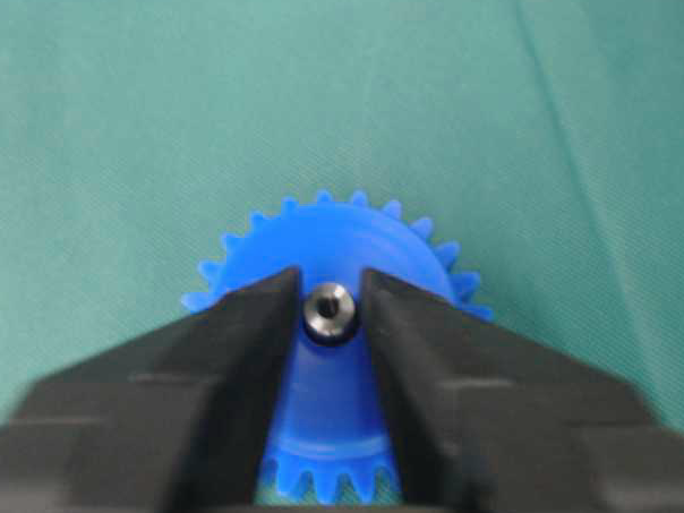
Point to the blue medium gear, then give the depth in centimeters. <347, 227>, 18 centimetres
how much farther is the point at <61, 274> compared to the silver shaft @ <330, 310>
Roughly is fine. 7 centimetres behind.
